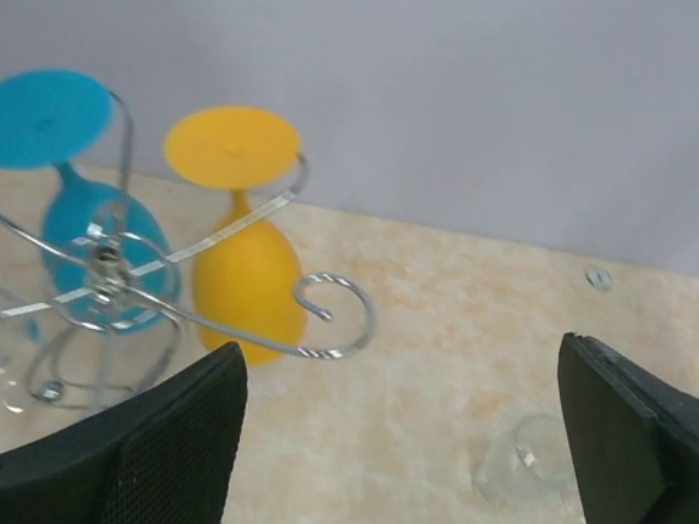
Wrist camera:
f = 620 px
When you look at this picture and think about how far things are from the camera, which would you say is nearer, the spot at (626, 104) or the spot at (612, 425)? spot at (612, 425)
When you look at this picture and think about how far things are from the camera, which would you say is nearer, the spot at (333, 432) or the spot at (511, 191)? spot at (333, 432)
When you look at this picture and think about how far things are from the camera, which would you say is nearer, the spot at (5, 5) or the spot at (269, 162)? spot at (269, 162)
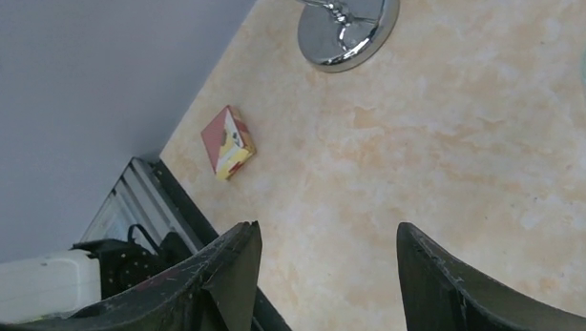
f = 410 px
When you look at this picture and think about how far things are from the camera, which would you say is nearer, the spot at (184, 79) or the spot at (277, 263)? spot at (277, 263)
